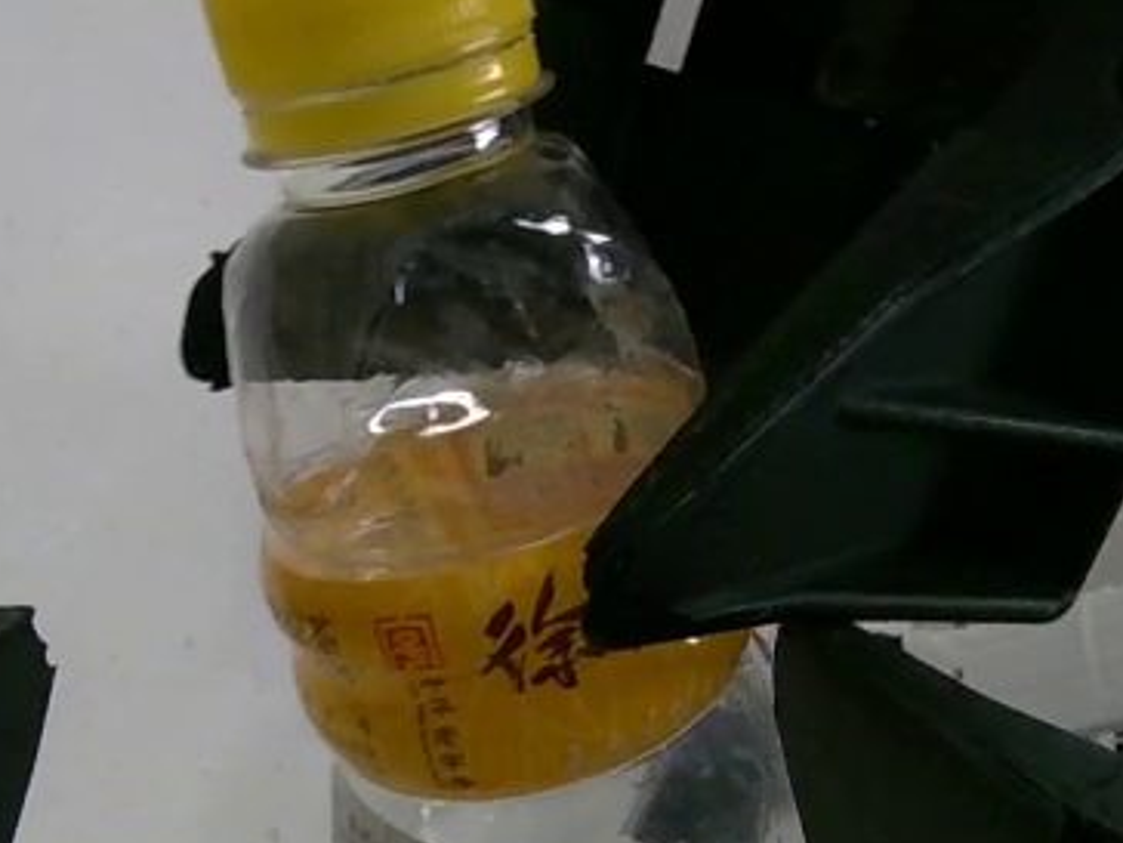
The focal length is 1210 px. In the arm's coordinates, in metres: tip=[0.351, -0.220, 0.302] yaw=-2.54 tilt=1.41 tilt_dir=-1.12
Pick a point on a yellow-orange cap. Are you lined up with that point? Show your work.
Yellow-orange cap: at (387, 32)
Going straight down, the gripper lands at: (405, 630)
Offset right in the picture ≈ -0.044 m
Offset up in the picture ≈ 0.034 m
Picture right, in the arm's axes = (cos(yaw), sin(yaw)) = (cos(-2.54), sin(-2.54)) = (-0.824, -0.566)
Picture up, in the arm's axes = (-sin(yaw), cos(yaw)) = (0.566, -0.824)
Move = offset right * picture right + offset up * picture up = -0.044 * (-0.824, -0.566) + 0.034 * (0.566, -0.824) = (0.055, -0.003) m
New position = tip + move = (0.351, -0.220) + (0.055, -0.003) = (0.406, -0.223) m
Length of the move = sqrt(0.055^2 + (-0.003)^2) = 0.055 m
Lined up (within 0.02 m)? 0.055 >= 0.02, so no
